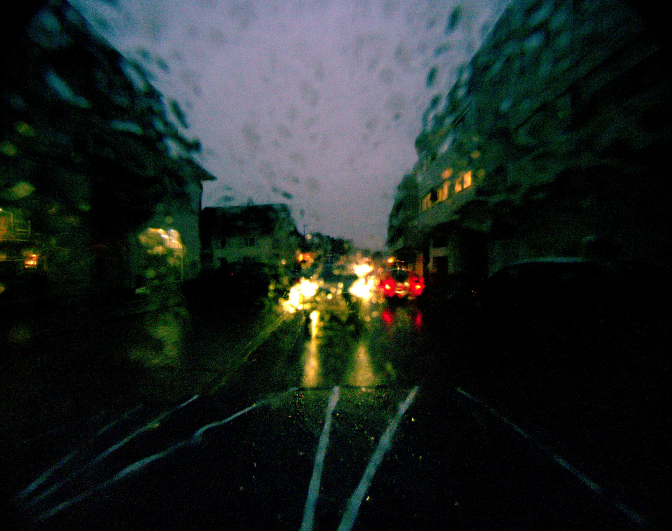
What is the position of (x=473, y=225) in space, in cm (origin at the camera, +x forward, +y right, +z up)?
(1275, 738, 232)

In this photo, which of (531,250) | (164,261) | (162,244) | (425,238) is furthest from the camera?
(425,238)

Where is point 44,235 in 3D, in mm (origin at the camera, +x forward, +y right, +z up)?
(6936, -8608, 963)

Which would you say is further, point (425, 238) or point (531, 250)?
point (425, 238)

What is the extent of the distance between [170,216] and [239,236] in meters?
17.8

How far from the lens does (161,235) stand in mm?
11545

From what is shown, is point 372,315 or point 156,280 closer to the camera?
point 372,315

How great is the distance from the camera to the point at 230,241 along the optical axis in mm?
29704

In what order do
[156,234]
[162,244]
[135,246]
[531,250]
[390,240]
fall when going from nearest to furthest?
1. [531,250]
2. [135,246]
3. [156,234]
4. [162,244]
5. [390,240]

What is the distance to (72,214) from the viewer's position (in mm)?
7480

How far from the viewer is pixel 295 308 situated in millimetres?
9557

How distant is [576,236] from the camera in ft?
24.0

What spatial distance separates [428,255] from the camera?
2055cm

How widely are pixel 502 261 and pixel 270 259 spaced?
2415cm

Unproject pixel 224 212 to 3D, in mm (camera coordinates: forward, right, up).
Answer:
(33406, -16040, 7830)

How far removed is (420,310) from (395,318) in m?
1.92

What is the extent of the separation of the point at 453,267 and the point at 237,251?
24.8 m

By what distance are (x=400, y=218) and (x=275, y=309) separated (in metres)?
23.2

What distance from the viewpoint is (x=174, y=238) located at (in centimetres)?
1252

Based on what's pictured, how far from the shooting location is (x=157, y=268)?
12.6m

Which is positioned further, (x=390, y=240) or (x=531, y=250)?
(x=390, y=240)

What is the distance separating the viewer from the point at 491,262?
11.3m

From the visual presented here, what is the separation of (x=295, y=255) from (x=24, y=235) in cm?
3257
